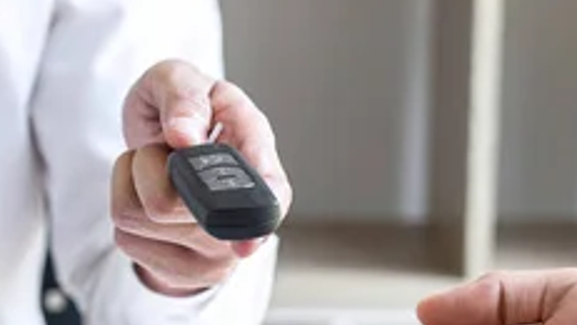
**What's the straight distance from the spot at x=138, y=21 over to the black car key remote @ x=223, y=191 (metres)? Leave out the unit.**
0.50

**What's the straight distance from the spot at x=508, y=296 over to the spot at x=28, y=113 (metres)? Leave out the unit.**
0.56

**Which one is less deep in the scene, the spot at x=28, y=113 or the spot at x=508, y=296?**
spot at x=508, y=296

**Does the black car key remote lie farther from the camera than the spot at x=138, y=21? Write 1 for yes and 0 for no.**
0

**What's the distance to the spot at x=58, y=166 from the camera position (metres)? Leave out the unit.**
1.95

